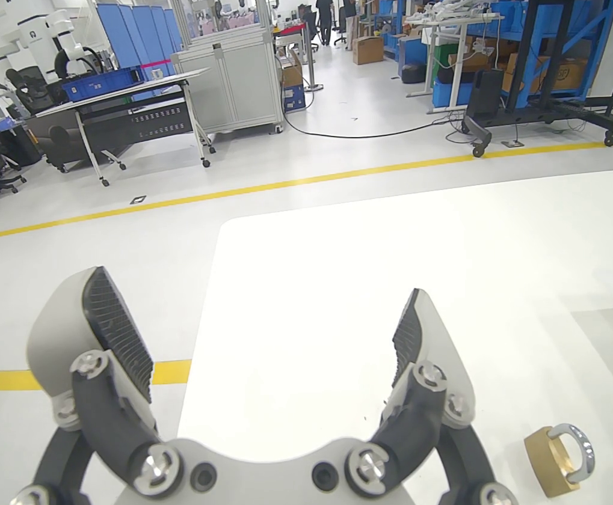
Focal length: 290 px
Which is closest to the camera between point column 328, row 20 and point column 36, row 240?
Point column 36, row 240.

Does the camera see point column 417, row 254 at a greater distance than point column 337, row 109?
No.

Compute the depth of point column 374, row 118 in camera coordinates. No need to be exact.
About 10 ft.

How far does the camera sit from point column 50, row 227? No need to be exact.
About 7 ft.

Between point column 328, row 20 and point column 337, row 109, how far is it? No need to be exact.
About 17 ft.

Point column 442, row 201 from point column 50, row 227, distance? No need to be exact.
About 10 ft.

